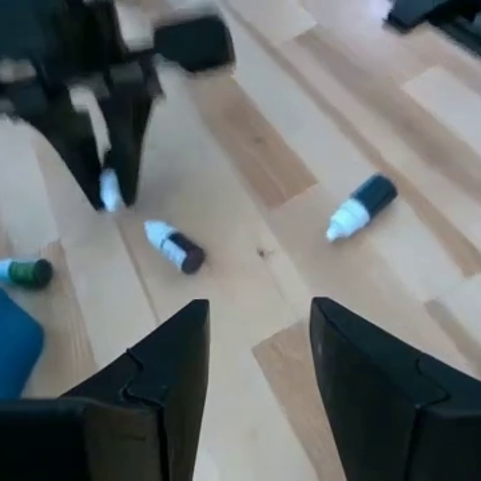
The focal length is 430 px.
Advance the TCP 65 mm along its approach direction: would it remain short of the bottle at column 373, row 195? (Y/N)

Y.

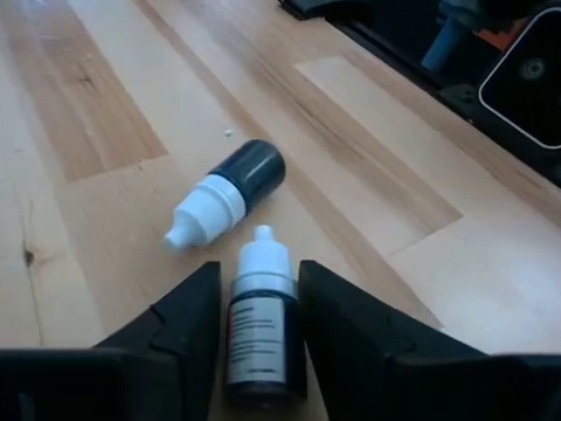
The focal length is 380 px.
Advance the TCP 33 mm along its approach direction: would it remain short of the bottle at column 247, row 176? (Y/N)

N.

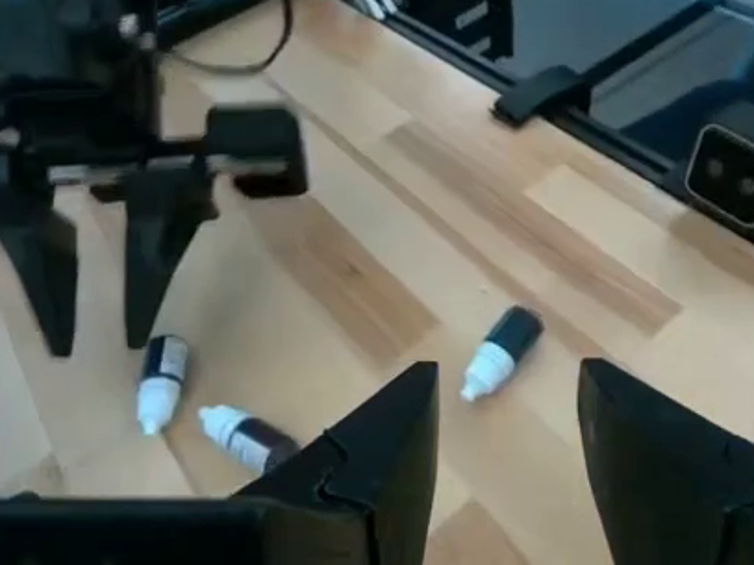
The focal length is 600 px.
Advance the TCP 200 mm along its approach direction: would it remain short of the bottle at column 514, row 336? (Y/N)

N.

